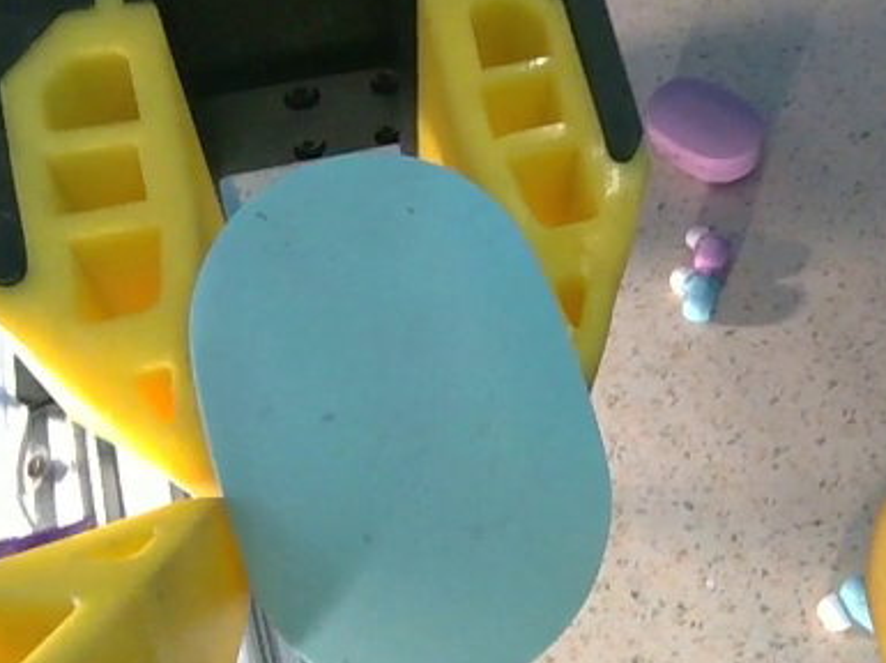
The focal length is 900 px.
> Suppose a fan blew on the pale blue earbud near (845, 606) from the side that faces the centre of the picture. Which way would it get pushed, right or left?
right
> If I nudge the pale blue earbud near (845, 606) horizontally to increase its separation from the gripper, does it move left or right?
right
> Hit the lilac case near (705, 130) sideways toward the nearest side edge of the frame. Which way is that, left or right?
right
